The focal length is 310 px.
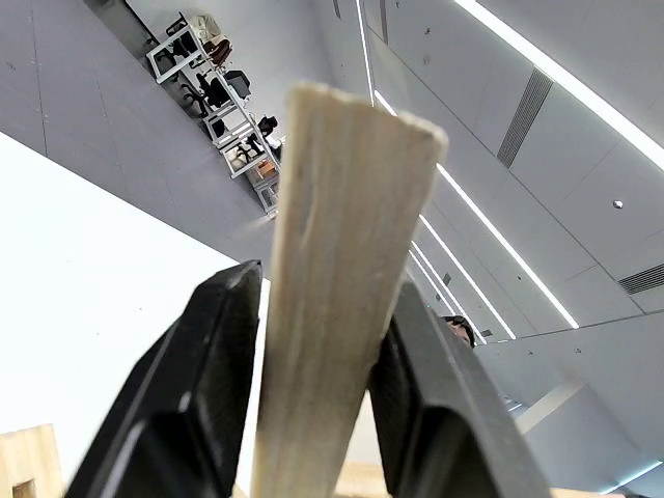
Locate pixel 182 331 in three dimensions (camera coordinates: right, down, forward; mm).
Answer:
(-29, 13, 60)

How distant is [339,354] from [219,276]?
0.04 m

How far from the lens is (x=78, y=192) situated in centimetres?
35.8

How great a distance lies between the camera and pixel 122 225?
40.0 centimetres

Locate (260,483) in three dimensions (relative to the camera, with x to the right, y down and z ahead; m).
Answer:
(-0.019, 0.059, 0.084)

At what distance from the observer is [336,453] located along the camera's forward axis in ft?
0.26

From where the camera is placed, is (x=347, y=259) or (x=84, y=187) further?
(x=84, y=187)

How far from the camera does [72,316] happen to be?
0.905 ft

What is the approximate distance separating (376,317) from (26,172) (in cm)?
40.4

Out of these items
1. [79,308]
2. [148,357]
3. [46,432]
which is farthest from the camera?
[79,308]

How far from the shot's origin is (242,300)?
0.241 feet

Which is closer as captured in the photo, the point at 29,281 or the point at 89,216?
the point at 29,281

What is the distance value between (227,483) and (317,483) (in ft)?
0.10

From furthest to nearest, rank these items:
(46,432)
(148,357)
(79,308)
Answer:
(79,308)
(46,432)
(148,357)

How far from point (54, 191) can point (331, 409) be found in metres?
0.40

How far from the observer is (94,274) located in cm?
32.2

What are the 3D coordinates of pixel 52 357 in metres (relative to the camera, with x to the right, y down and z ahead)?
(-0.216, 0.073, 0.242)

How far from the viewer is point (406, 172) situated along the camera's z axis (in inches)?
2.18

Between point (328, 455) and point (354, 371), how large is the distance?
0.090ft

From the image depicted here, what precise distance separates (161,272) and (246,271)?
397 millimetres

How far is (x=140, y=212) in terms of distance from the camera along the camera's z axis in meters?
0.45

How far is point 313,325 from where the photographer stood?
64 mm

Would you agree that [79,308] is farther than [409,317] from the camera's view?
Yes
